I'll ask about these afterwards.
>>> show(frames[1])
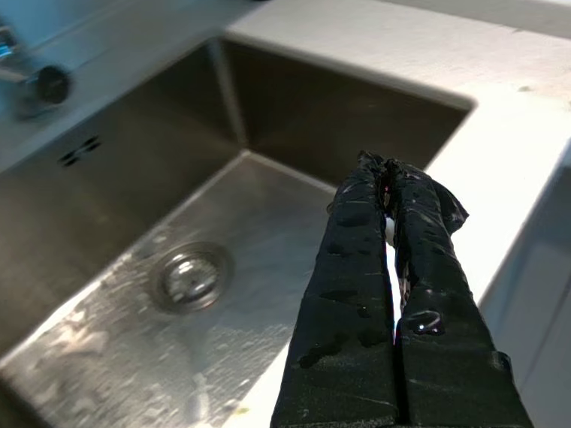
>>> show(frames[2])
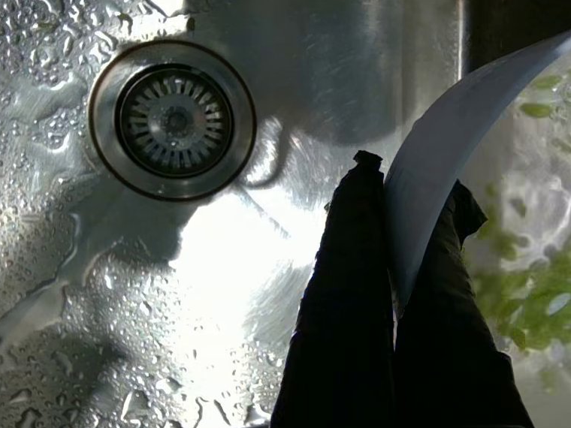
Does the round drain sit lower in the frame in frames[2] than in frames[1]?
no

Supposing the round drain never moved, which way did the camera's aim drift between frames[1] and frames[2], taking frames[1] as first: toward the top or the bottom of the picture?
the bottom

